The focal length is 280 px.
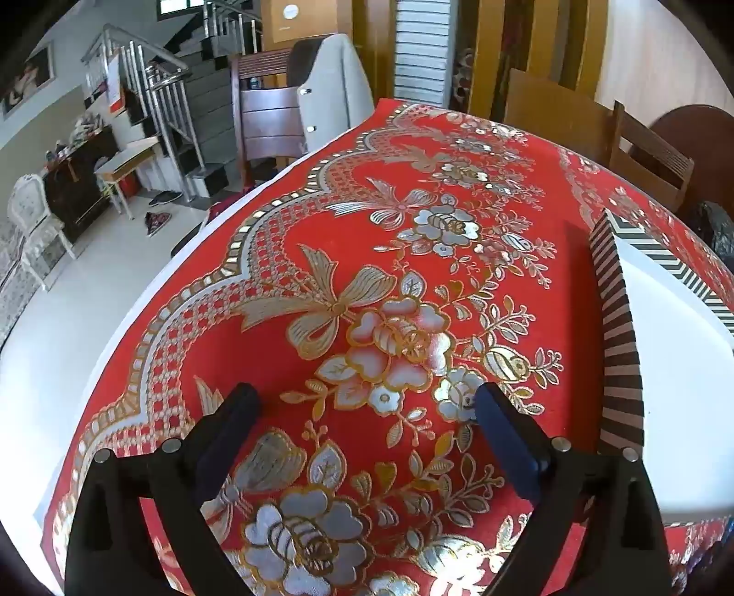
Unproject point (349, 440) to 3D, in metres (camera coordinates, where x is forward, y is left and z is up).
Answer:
(0.107, 0.007, -0.054)

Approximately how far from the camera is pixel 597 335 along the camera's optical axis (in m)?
0.135

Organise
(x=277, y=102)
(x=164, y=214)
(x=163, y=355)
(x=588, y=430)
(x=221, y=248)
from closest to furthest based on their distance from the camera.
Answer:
(x=588, y=430) → (x=163, y=355) → (x=221, y=248) → (x=277, y=102) → (x=164, y=214)

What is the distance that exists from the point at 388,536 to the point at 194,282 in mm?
177

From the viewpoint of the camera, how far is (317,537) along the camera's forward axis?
8.1 centimetres

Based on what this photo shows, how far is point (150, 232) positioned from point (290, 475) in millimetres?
2061

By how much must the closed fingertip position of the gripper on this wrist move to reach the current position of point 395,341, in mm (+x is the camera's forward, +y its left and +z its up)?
(5, -13, 19)

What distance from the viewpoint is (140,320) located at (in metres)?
0.141

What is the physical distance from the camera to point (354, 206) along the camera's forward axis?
0.673ft

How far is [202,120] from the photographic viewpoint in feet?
4.759

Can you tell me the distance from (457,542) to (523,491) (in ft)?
0.137

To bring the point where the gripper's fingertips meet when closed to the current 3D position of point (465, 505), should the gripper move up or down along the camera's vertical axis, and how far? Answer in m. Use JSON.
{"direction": "down", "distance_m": 0.045}

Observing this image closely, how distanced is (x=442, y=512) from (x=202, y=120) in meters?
2.334

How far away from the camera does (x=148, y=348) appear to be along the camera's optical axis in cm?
12.9

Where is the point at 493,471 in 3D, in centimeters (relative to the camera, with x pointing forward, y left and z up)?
(9.6, -5.3, -6.9)

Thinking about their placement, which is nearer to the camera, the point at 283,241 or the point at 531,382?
the point at 531,382

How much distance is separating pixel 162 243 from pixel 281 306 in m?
1.791

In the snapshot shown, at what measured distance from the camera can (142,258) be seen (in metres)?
1.304

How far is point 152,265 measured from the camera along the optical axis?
49.74 inches

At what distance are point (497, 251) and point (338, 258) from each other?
108mm

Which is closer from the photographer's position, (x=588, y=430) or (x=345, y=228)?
(x=588, y=430)

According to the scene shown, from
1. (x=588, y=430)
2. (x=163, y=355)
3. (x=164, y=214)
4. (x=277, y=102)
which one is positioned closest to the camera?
(x=588, y=430)

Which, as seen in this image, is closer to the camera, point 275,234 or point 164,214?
point 275,234

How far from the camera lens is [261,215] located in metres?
0.201

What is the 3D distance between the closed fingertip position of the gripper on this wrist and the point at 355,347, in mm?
17

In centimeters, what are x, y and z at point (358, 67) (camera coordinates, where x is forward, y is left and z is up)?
(56.8, 2.6, 66.7)

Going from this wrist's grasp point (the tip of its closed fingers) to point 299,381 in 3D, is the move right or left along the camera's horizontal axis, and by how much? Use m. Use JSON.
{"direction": "left", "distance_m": 0.031}
